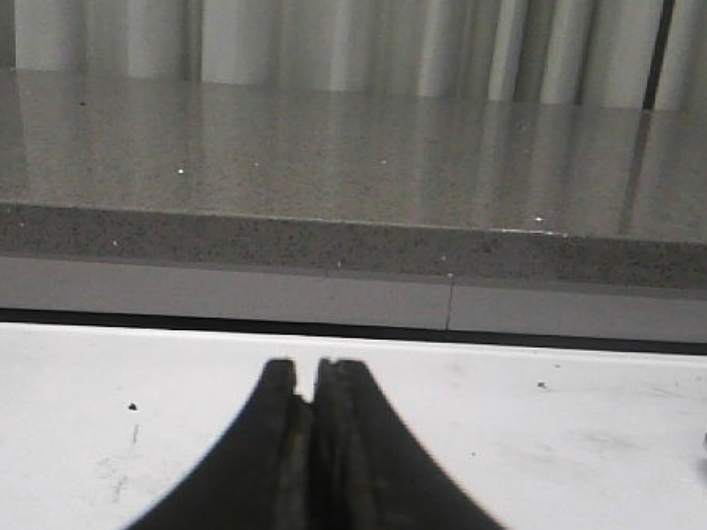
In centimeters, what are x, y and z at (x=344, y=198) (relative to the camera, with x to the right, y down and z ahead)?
(-0.8, -5.4, 62.6)

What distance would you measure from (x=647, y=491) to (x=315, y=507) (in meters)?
0.406

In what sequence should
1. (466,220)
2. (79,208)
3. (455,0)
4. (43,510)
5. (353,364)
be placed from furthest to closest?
(455,0) → (466,220) → (79,208) → (43,510) → (353,364)

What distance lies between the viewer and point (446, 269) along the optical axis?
585 millimetres

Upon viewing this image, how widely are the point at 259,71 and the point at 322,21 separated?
12.0cm

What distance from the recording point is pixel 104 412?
47.9cm

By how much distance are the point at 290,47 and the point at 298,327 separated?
67.8 cm

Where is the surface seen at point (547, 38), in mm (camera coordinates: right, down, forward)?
(292, -342, 1171)

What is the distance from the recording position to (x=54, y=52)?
1.120 meters

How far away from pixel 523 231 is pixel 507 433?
156 millimetres

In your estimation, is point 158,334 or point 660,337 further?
point 660,337

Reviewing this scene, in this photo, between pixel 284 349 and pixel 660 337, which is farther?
pixel 660 337

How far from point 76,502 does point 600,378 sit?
36.9cm

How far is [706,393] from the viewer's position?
0.564 metres

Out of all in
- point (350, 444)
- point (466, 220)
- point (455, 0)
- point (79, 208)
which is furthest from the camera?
point (455, 0)

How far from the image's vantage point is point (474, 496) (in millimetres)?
435

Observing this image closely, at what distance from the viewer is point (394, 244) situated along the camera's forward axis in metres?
0.577

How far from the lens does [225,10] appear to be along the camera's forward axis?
1.107 m

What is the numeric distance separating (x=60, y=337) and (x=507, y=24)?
83.0 centimetres

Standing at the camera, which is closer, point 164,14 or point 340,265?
point 340,265

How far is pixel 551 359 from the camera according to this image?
59.6cm

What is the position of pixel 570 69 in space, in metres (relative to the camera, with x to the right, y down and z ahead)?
(0.328, -0.296, 1.177)

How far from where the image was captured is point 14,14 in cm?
109.7
